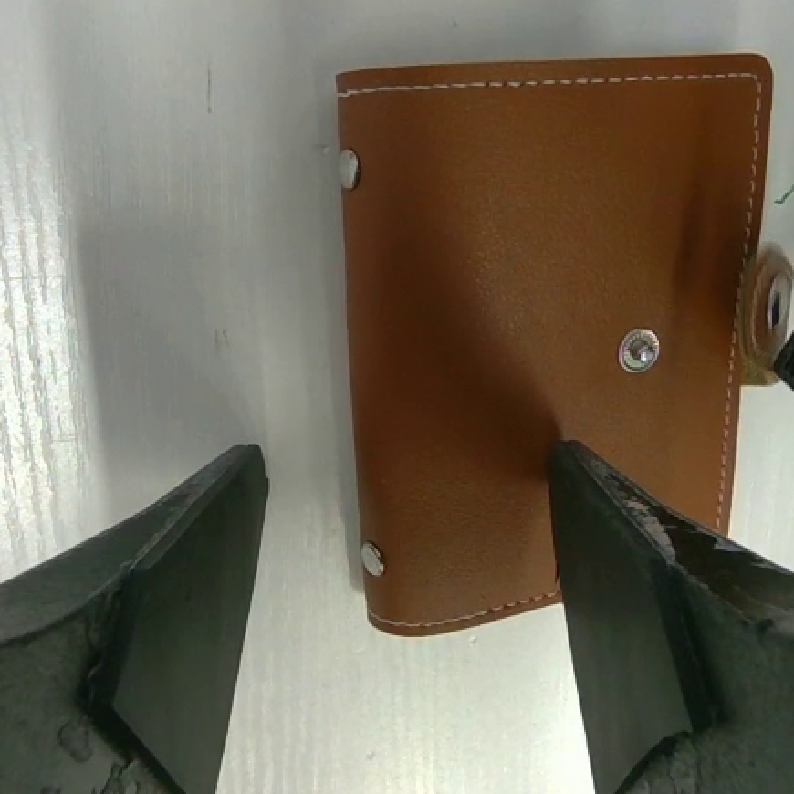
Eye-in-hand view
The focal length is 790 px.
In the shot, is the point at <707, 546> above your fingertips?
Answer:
No.
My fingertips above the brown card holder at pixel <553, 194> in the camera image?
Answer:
No.
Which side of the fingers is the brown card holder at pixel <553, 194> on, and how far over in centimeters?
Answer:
Estimate: 2.6 cm to the right.
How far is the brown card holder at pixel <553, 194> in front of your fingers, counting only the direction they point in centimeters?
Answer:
It's 2.8 cm.
